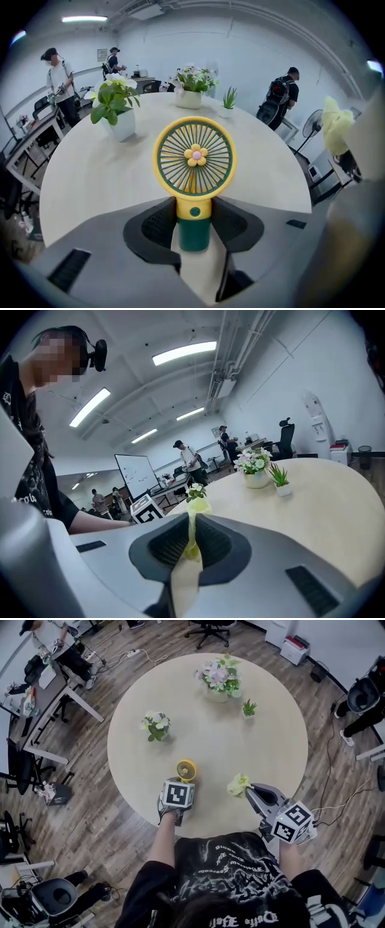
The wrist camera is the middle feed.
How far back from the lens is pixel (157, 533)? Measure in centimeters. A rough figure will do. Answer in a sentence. Pixel (157, 533) lies at roughly 6 centimeters from the camera.
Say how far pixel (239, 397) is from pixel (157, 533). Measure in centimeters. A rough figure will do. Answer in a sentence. The segment joining pixel (239, 397) and pixel (157, 533) has a length of 442 centimeters.
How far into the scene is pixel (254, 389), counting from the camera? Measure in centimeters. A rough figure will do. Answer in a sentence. The scene depth at pixel (254, 389) is 222 centimeters.
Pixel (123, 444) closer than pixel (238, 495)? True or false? false
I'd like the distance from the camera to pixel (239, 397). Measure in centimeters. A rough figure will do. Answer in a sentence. From the lens, pixel (239, 397) is about 312 centimeters away.
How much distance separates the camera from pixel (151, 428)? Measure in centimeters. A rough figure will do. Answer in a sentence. From the lens, pixel (151, 428) is about 462 centimeters away.
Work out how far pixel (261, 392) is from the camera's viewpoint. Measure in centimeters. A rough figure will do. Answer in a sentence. Measured from the camera, pixel (261, 392) is 207 centimeters away.
